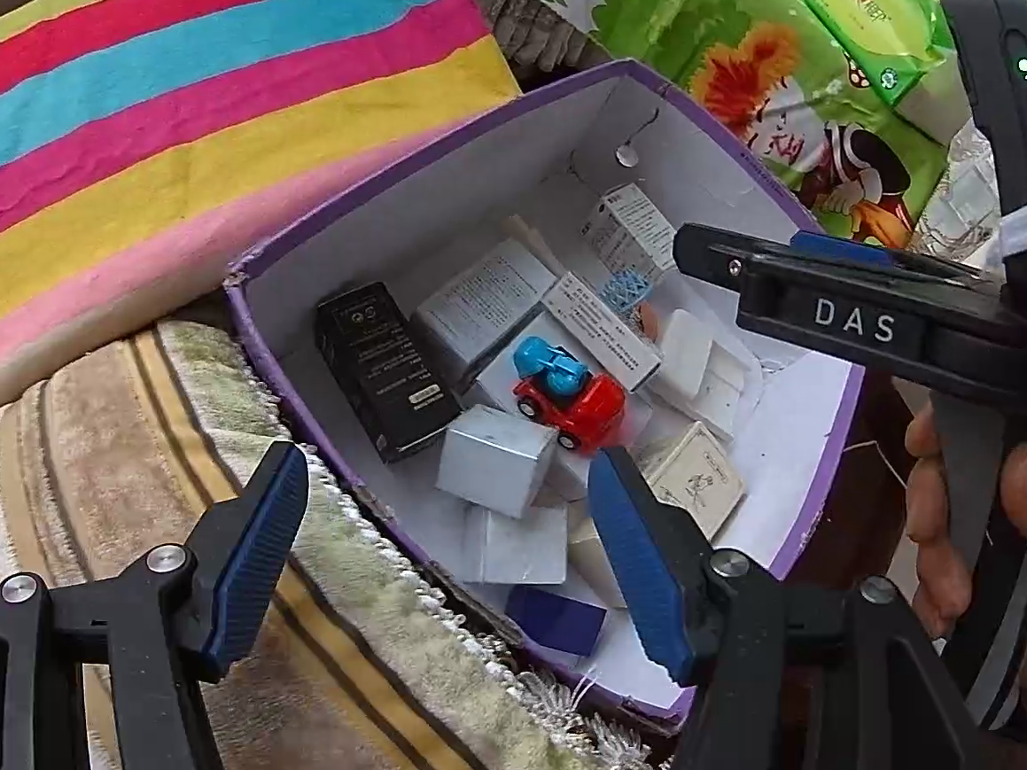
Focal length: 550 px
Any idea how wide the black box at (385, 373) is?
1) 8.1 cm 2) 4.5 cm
2)
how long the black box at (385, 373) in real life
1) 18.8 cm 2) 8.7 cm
2)
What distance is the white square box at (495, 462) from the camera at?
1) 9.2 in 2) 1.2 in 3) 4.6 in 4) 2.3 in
1)
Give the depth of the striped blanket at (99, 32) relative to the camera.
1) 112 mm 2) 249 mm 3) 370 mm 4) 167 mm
2)
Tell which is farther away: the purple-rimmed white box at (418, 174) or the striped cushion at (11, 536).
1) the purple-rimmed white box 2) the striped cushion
1)
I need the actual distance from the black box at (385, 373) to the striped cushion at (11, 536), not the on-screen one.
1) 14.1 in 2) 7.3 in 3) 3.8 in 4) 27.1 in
2)
